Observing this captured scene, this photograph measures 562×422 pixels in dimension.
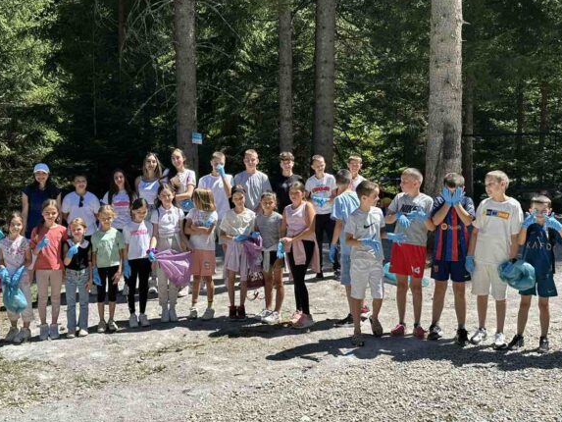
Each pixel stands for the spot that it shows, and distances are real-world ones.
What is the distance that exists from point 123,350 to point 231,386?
1635mm

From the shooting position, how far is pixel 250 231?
7540mm

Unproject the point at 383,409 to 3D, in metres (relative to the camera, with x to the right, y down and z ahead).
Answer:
(0.79, 1.53, 4.81)

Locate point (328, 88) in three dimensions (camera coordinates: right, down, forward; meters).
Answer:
(1.08, -2.82, 14.54)

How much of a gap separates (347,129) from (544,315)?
16310mm

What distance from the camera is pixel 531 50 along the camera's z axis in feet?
64.4

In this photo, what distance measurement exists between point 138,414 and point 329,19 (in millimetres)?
11635

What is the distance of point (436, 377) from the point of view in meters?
5.46

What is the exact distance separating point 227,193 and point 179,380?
153 inches

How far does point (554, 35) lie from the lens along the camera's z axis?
1906 cm

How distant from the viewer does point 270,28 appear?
1846cm

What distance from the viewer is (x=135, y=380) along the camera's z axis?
5.56 m

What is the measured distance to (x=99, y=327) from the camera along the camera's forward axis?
7177mm

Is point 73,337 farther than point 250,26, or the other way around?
point 250,26

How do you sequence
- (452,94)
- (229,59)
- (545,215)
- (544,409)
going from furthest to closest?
(229,59) → (452,94) → (545,215) → (544,409)

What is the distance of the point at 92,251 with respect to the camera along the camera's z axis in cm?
715

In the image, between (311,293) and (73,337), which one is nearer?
(73,337)

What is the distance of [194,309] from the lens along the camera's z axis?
7745mm

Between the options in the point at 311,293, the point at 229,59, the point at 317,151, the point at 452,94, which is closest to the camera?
the point at 311,293

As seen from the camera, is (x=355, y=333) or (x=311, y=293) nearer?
(x=355, y=333)

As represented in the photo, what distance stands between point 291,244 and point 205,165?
962 centimetres

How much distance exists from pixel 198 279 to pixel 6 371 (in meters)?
2.68

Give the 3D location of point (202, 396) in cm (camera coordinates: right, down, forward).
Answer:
(-65, 154, 513)
